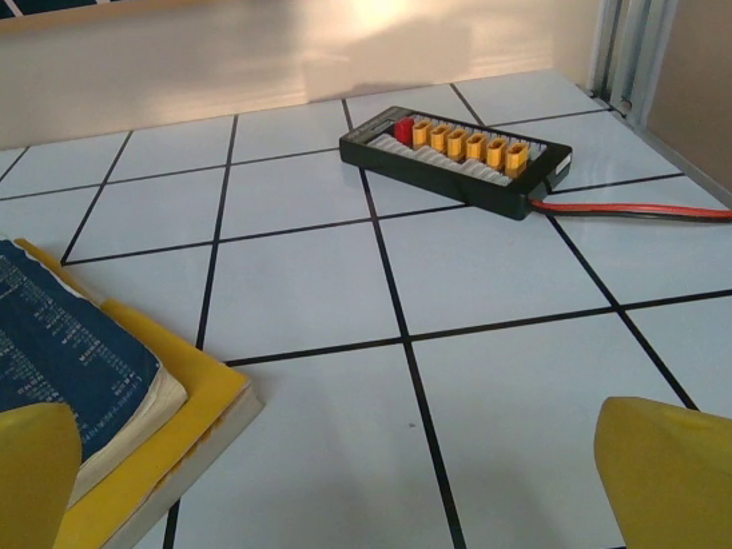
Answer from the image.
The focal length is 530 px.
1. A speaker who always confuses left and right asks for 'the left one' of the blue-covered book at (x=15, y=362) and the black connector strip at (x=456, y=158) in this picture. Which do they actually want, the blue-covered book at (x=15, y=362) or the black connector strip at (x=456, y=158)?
the black connector strip
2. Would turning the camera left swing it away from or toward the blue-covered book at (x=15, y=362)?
toward
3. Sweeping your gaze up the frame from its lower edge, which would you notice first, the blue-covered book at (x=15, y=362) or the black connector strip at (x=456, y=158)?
the blue-covered book
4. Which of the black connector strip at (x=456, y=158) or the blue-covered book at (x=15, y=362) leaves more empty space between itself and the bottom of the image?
the black connector strip
